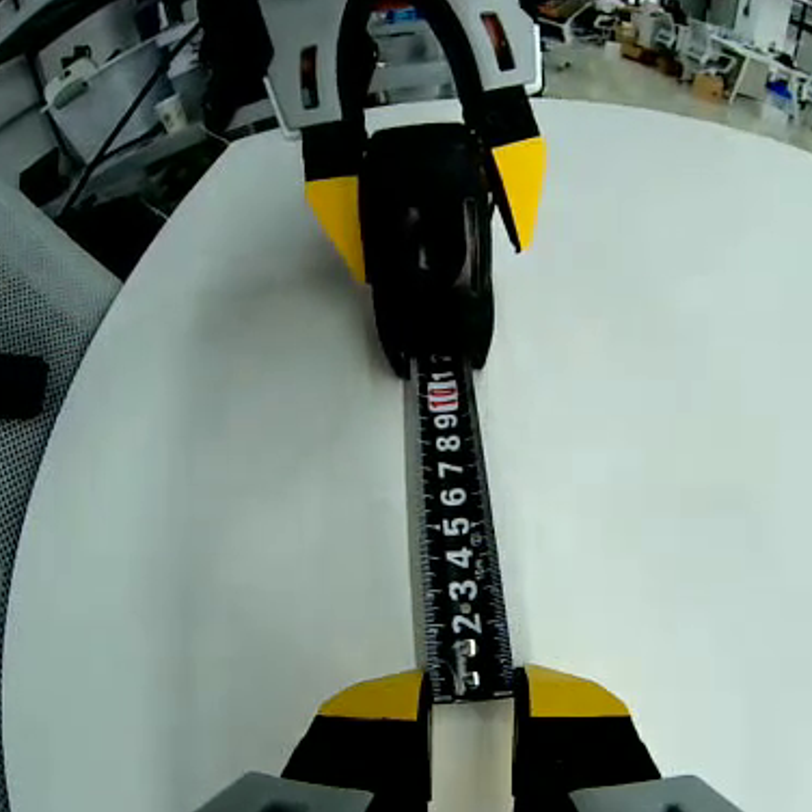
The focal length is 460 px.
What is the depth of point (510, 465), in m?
0.163
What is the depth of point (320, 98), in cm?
12.5
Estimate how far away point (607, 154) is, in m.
0.301
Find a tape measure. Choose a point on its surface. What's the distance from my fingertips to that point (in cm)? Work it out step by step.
Where the fingertips would meet: pixel (489, 654), depth ~ 12.5 cm
Tape measure: pixel (461, 575), depth ~ 13.0 cm
Forward = object depth - fingertip depth = 13.0 - 12.5 = 0.5 cm
Right of the fingertips ~ -0.8 cm
Down from the fingertips ~ -2.4 cm
Distance = sqrt(forward**2 + right**2 + down**2) = sqrt(0.5**2 + (-0.8)**2 + (-2.4)**2) = 2.6 cm
